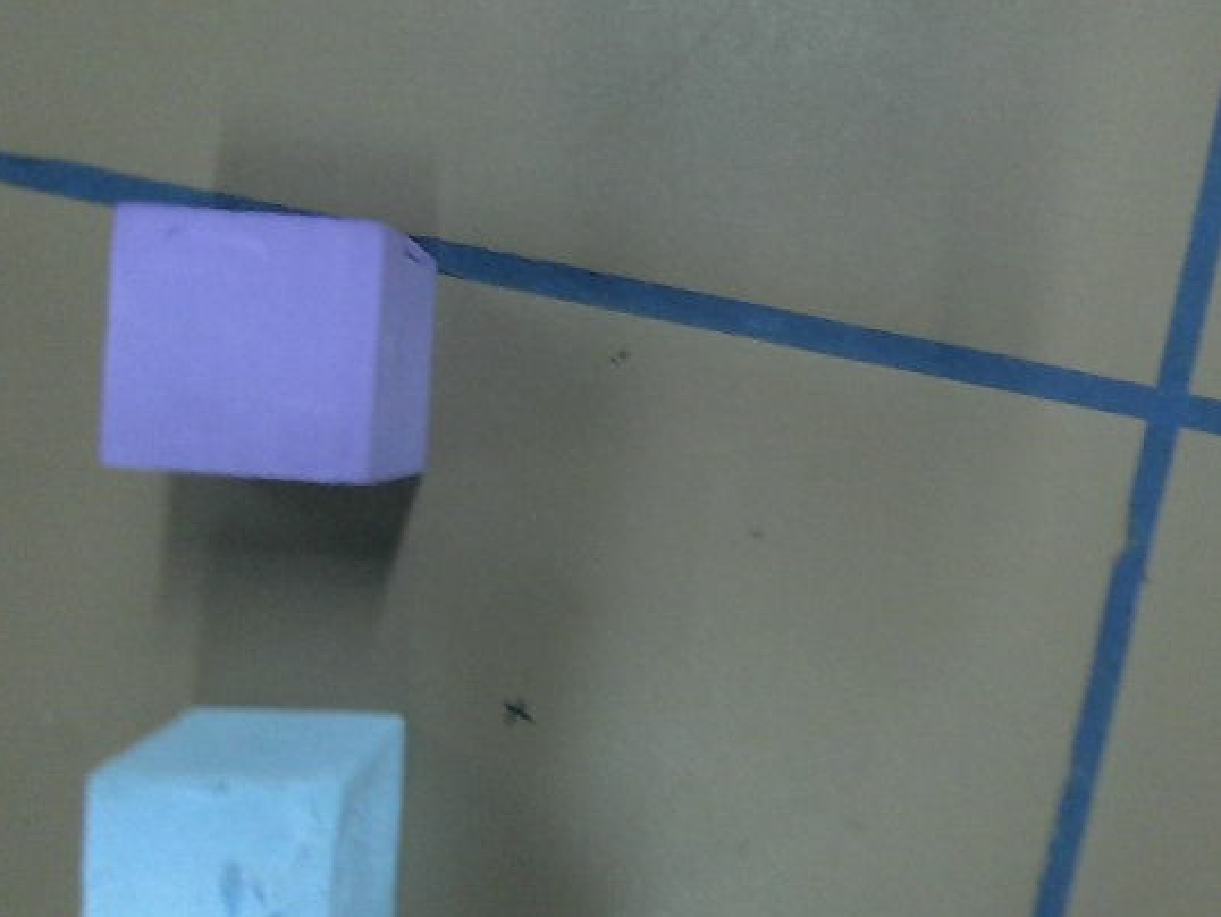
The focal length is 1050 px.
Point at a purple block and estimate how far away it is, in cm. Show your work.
Position in the image: (268, 352)
Endpoints: (107, 334), (428, 357)
Apparent size = sqrt((428 - 107)^2 + (357 - 334)^2) = 322 px
Actual size: about 7.5 cm
Depth = focal length * actual size / apparent size = 1050 * 7.5 / 322 = 24.5 cm
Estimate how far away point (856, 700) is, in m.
0.308
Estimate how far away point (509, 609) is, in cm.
30.2
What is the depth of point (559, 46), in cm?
29.6
